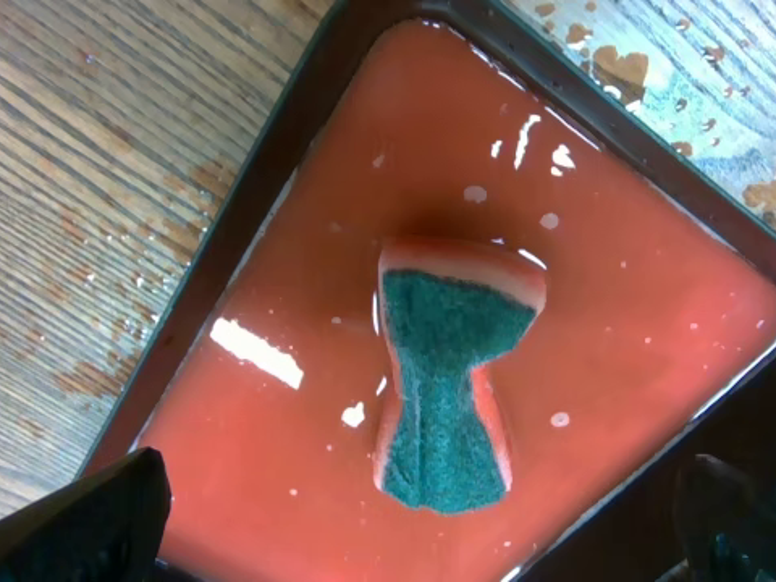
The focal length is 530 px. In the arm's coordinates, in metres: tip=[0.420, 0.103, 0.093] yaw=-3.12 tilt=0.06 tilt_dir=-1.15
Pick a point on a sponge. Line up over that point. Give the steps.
Sponge: at (463, 291)
Going straight down, the gripper lands at: (426, 318)
Gap right in the image ≈ 0.010 m
Gap up in the image ≈ 0.010 m
Image right, in the arm's axes = (cos(yaw), sin(yaw)) = (cos(-3.12), sin(-3.12)) = (-1.000, -0.022)
Image up, in the arm's axes = (-sin(yaw), cos(yaw)) = (0.022, -1.000)
Move = gap right · image right + gap up · image up = 0.010 · (-1.000, -0.022) + 0.010 · (0.022, -1.000) = (-0.010, -0.010) m
Goal = tip + move = (0.420, 0.103) + (-0.010, -0.010) = (0.410, 0.093) m
Length of the move = √((-0.010)² + (-0.010)²) = 0.014 m
Lined up to begin with (within 0.02 m)? 0.014 < 0.02, so yes
